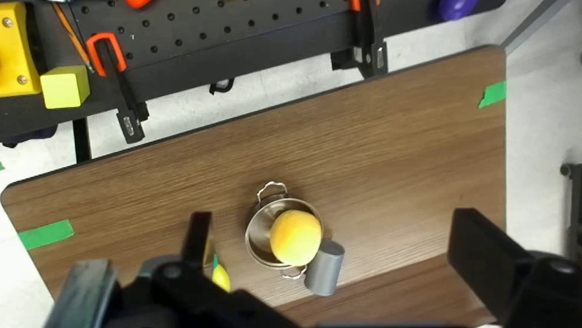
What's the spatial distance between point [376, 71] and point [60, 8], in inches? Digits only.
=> 13.0
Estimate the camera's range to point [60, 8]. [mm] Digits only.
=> 406
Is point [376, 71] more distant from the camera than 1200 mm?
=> No.
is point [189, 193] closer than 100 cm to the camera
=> Yes.
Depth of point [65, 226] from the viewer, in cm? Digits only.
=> 50.4
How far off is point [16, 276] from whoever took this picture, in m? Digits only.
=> 1.255
